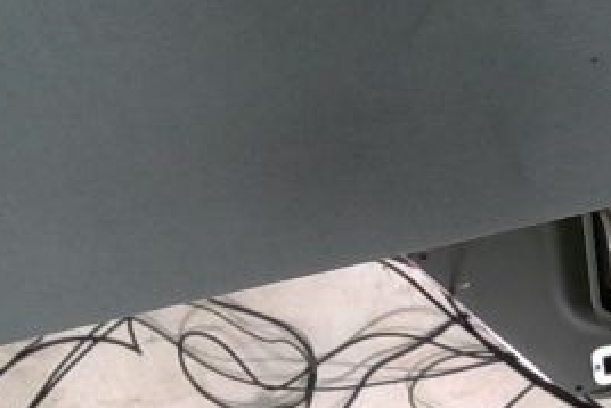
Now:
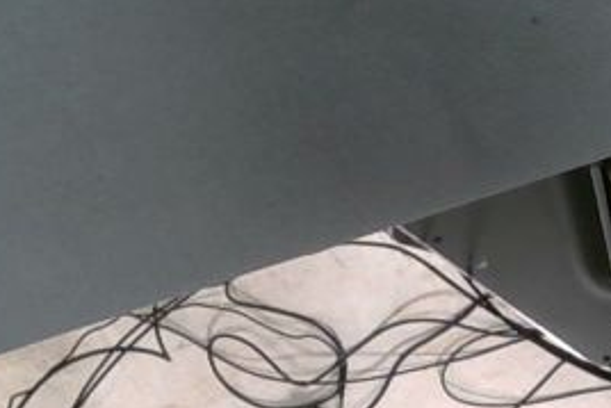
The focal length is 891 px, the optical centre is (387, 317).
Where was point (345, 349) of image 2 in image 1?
[316, 357]
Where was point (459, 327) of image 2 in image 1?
[432, 344]
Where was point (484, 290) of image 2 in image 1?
[463, 310]
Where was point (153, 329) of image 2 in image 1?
[127, 321]
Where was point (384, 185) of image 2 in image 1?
[426, 207]
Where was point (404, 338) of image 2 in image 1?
[376, 351]
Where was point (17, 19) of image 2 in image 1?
[84, 9]
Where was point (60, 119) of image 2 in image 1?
[113, 113]
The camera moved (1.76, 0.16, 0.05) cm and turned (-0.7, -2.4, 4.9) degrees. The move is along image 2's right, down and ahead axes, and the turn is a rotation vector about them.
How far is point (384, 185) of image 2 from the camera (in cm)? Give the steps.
Same point in image 1: (426, 207)
Lens distortion: small
Without the rotation = (426, 207) rotated by (0.7, 2.4, -4.9) degrees = (453, 191)
Shift in x = 453 - 384 = 69 px
Pixels from centre = 453 - 387 = 66 px
Depth = (focal length × move right - pixels from centre × move ahead) / shift = (891 × 1.76 - 66 × 0.05) / 69 = (1568.16 - 3.3) / 69 = 1564.86 / 69 = 22.7 cm
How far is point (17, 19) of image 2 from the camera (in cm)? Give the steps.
Same point in image 1: (84, 9)
Lens distortion: small
Without the rotation = (84, 9) rotated by (0.7, 2.4, -4.9) degrees = (99, 26)
Shift in x = 99 - 17 = 82 px
Pixels from centre = 99 - 387 = -288 px
Depth = (focal length × move right - pixels from centre × move ahead) / shift = (891 × 1.76 - (-288) × 0.05) / 82 = (1568.16 - (-14.4)) / 82 = 1582.56 / 82 = 19.3 cm
